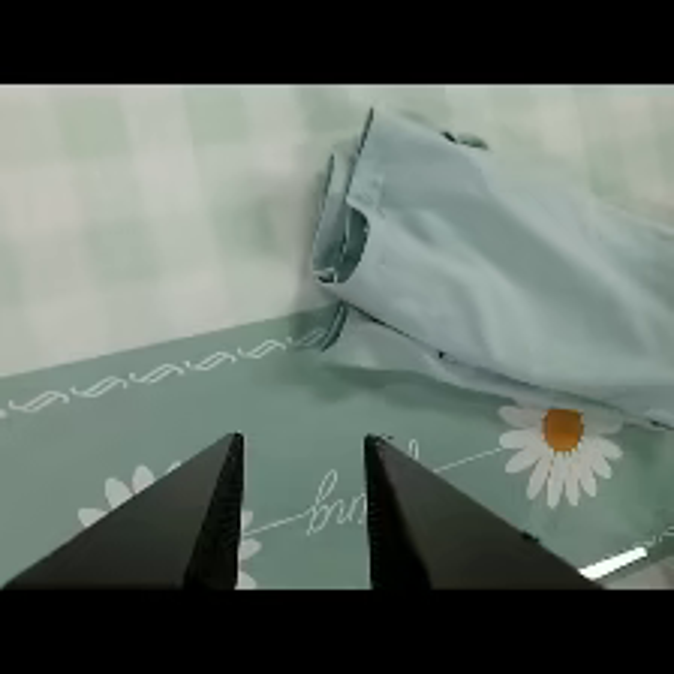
What is the depth value of pixel 317,185? Measure in cm.
48.4
Tell me the distance from the viewpoint to pixel 401,386. Measure in cm.
50.4
If you measured straight from pixel 338,109 to pixel 576,555 with a ruler, what would you get? Measure in cm.
37.8
